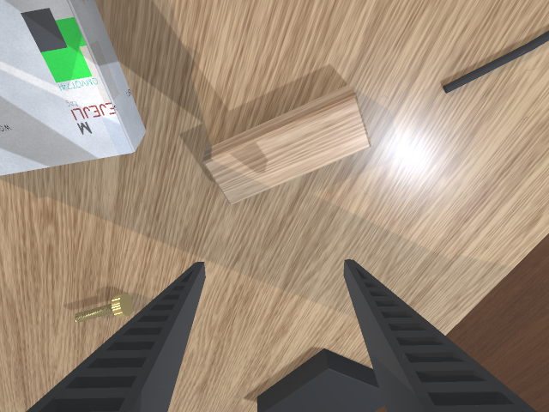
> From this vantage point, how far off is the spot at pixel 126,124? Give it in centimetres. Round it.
18 cm
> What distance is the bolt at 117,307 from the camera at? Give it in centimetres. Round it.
28 cm
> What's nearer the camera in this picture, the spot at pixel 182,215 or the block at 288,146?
the block at 288,146
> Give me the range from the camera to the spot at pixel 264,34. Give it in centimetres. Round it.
18 cm
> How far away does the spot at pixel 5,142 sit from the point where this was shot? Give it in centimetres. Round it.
18 cm
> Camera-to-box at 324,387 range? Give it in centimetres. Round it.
36 cm
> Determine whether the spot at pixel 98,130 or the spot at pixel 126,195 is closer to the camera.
the spot at pixel 98,130
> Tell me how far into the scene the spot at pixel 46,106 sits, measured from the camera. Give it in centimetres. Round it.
17 cm
